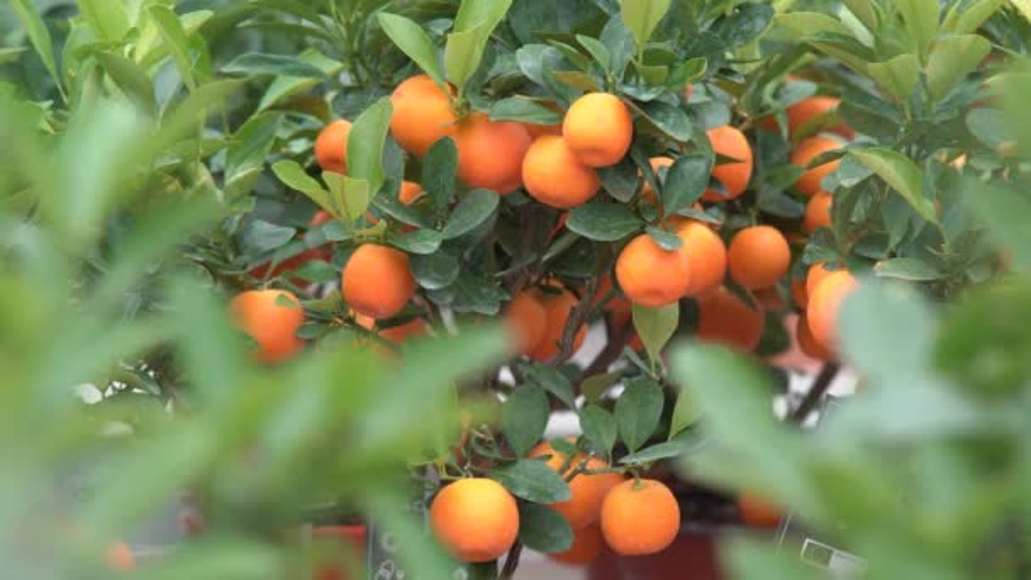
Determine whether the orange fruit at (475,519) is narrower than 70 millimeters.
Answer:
Yep.
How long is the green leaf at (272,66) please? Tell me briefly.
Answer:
Best guess, 47 millimeters.
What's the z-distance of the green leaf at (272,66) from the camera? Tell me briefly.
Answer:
Somewhere near 1007 millimeters.
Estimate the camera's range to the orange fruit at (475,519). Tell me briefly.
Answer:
It's about 890 millimeters away.
